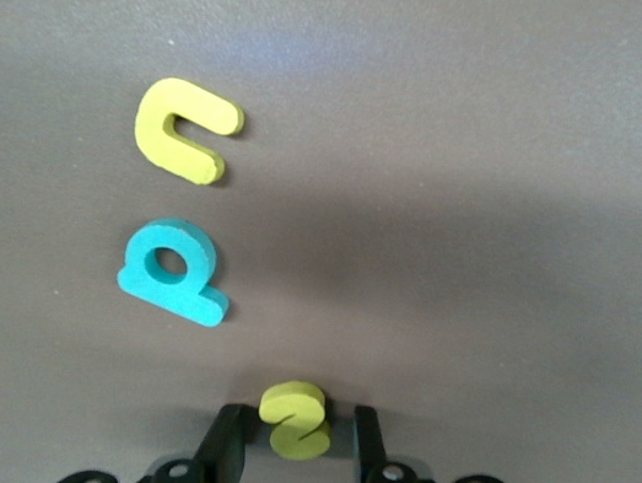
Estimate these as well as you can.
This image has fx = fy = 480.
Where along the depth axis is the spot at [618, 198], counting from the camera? It's 133mm away.
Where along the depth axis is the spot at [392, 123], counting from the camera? It's 130mm away.
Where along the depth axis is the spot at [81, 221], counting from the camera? It's 139mm away.
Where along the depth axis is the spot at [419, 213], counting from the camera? It's 135mm away.
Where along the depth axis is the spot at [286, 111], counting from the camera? It's 130mm away.
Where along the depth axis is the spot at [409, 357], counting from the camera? It's 147mm away.
